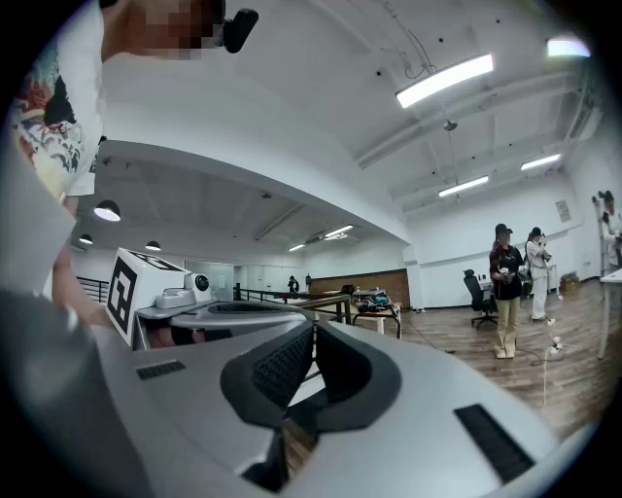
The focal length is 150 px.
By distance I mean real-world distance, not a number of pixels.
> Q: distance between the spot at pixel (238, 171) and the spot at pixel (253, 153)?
About 0.24 metres
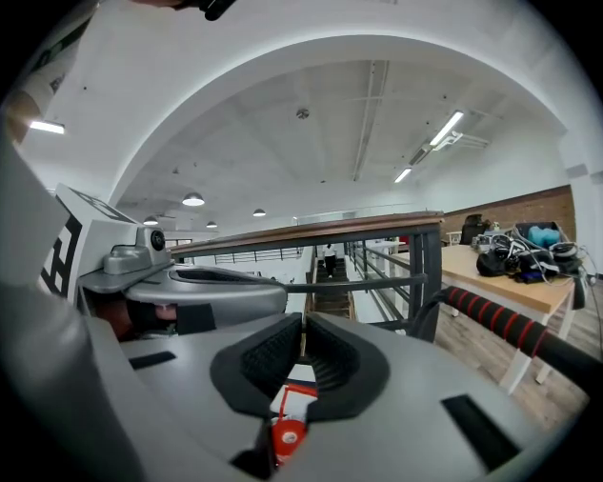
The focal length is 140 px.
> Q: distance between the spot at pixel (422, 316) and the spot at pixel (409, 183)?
About 6.70 metres
